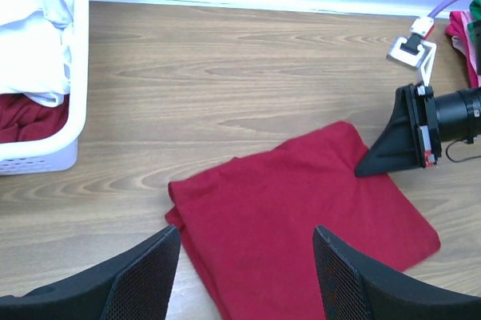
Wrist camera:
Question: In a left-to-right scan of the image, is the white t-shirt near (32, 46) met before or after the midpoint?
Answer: before

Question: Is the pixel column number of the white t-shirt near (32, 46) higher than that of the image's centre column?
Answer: no

